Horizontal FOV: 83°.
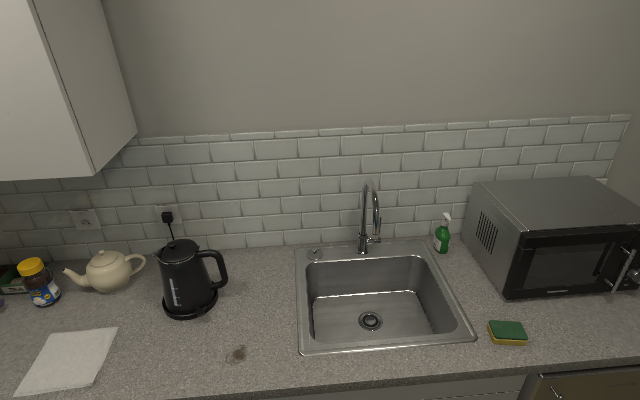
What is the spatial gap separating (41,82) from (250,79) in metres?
0.544

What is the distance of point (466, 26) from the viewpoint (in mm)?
1135

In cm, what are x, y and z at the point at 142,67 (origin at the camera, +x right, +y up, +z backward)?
(-54.3, 40.6, -111.6)

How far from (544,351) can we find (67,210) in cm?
164.2

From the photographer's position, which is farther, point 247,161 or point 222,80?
point 247,161

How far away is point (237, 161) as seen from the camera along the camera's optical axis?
4.245 feet

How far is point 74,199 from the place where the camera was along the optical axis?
4.308ft

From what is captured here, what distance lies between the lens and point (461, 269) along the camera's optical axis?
1.351m

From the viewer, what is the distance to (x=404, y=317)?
1.378 meters

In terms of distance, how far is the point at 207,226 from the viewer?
4.650 ft

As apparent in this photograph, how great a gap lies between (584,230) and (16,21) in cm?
152.5

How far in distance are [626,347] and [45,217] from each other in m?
1.946

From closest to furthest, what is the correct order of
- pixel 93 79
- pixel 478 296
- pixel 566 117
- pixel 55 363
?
pixel 93 79, pixel 55 363, pixel 478 296, pixel 566 117

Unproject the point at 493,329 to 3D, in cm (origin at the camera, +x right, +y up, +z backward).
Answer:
(51.2, -38.2, -107.6)

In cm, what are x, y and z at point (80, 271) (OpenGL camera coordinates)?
(-91.1, -27.2, -138.8)

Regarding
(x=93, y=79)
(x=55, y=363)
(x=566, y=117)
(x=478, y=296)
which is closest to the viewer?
(x=93, y=79)

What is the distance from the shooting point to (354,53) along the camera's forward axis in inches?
45.17

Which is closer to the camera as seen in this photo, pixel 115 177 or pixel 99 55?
pixel 99 55

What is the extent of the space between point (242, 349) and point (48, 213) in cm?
89.6

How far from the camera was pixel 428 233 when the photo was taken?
152.6 centimetres

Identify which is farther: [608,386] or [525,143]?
[525,143]

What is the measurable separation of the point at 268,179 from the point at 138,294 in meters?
0.606

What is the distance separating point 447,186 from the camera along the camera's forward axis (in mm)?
1419
